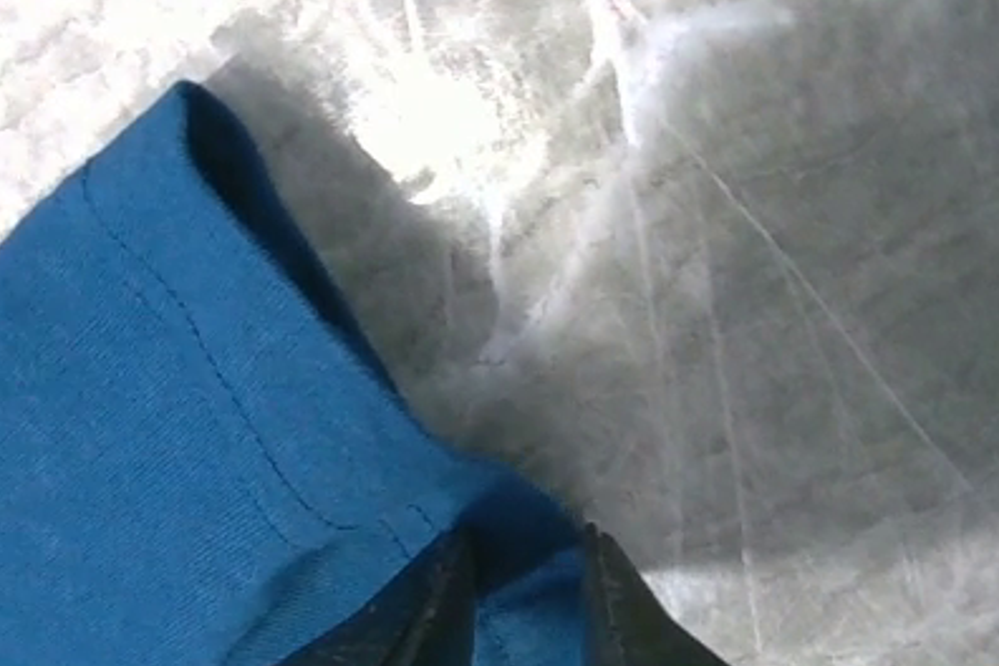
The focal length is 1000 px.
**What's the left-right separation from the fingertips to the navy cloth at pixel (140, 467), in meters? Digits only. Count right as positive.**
-0.062

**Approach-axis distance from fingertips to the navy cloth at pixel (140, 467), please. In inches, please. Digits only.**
0.6

